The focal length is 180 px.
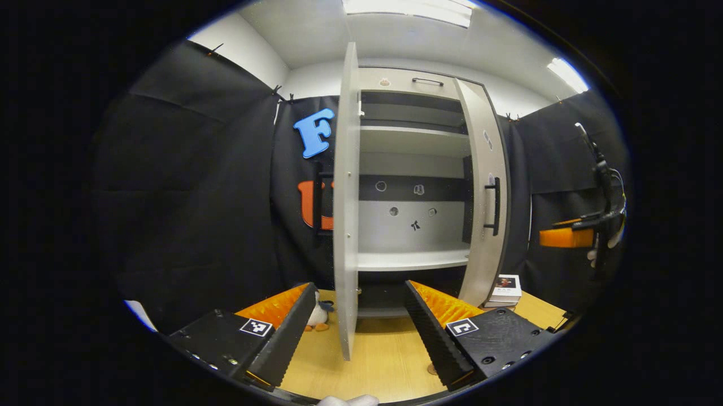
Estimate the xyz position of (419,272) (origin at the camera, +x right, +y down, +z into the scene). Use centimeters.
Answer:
(25.3, 32.3, 69.0)

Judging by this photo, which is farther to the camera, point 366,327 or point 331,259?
point 331,259

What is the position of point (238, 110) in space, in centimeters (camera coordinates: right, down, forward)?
(-58.5, -51.9, 60.2)

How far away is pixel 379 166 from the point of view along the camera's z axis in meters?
0.702

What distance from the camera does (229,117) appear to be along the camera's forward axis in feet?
1.845

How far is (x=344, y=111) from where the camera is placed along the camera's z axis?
21.8 cm

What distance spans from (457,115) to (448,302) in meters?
0.734

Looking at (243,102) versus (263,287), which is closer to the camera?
(243,102)

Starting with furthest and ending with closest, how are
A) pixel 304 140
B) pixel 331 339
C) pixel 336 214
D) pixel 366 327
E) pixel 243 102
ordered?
pixel 304 140
pixel 243 102
pixel 366 327
pixel 331 339
pixel 336 214

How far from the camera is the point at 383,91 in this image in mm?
446

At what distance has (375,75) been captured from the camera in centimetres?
43.9

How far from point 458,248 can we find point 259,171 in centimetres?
101.2

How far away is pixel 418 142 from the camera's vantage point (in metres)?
0.553

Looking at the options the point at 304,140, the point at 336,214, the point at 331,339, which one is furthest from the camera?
the point at 304,140

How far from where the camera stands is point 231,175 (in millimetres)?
656

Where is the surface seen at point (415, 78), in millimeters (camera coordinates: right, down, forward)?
(178, -468, 425)

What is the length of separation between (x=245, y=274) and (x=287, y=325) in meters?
0.876

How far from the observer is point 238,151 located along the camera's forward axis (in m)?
0.671

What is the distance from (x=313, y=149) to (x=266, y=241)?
646 mm

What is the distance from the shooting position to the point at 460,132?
0.671 metres

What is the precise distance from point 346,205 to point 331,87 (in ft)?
4.504

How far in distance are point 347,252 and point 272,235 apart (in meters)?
0.889

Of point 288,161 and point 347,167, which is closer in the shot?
point 347,167
